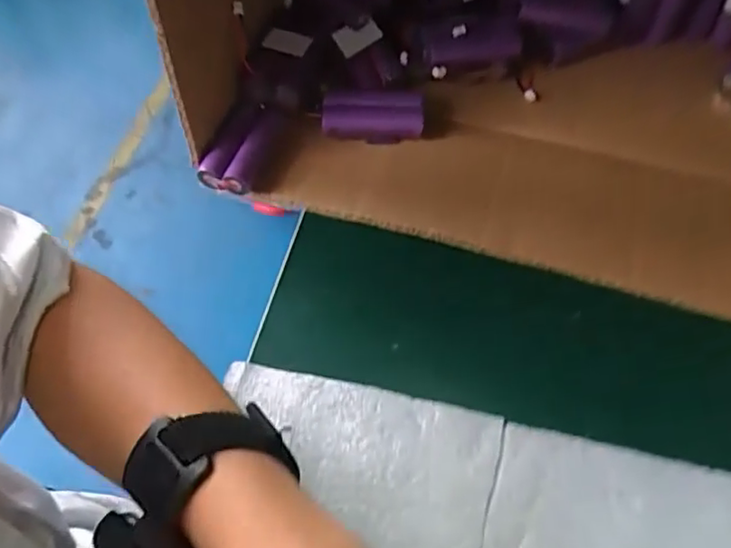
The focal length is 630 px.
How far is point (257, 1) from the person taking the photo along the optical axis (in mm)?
425

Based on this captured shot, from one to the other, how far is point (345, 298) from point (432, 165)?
0.349 feet

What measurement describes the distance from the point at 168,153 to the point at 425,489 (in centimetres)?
129.8

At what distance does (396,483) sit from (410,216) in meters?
0.159

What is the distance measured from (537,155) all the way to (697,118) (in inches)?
5.05

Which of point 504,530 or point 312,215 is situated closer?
point 504,530

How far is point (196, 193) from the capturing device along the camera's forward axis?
4.102ft

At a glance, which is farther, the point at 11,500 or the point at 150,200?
the point at 150,200

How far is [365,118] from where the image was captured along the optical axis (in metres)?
0.408

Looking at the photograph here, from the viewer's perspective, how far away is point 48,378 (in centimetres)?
28.4

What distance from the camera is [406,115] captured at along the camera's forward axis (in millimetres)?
409

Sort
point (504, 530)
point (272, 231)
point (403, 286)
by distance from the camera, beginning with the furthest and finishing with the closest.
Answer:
1. point (272, 231)
2. point (403, 286)
3. point (504, 530)

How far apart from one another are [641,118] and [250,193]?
278mm

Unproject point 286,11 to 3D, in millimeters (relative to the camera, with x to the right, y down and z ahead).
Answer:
(-56, -183, 439)

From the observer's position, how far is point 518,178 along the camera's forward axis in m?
0.397

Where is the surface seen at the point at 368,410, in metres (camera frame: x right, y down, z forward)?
(0.001, 0.067, 0.307)

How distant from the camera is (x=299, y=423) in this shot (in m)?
0.308

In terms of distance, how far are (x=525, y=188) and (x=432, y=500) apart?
20.6 centimetres

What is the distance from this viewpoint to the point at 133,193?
1311mm

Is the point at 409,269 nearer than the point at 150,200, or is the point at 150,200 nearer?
the point at 409,269

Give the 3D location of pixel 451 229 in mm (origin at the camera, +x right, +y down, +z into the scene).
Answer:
(51, -26, 371)

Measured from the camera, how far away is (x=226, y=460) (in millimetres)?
211

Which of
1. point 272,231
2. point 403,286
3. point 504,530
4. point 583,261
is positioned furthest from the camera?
point 272,231
